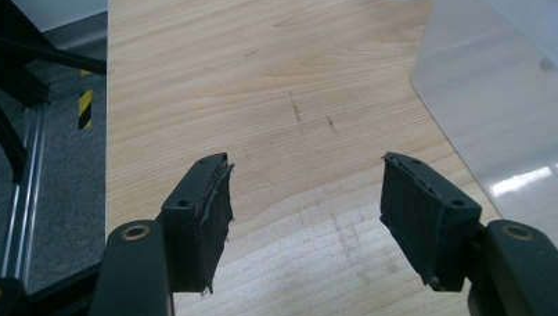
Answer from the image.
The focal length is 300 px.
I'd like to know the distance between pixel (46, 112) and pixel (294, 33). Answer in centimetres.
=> 125.1 centimetres
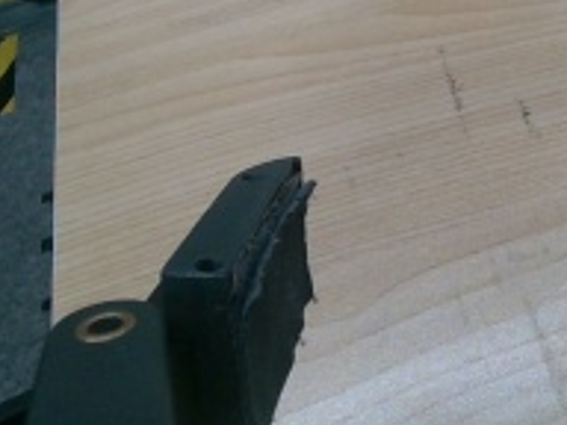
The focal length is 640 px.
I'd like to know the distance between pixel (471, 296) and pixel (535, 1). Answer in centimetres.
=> 11.9 centimetres
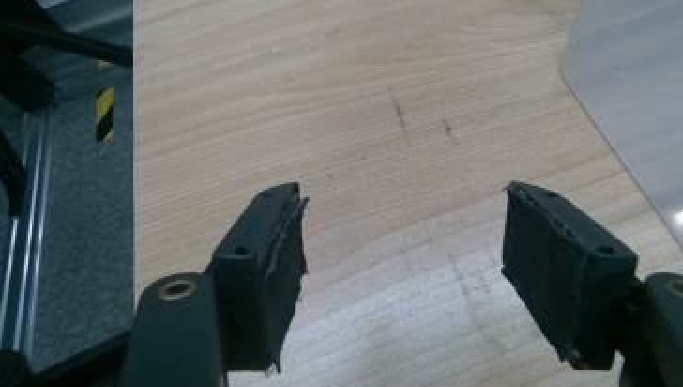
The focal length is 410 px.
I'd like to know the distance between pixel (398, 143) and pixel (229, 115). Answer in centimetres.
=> 10.1 centimetres
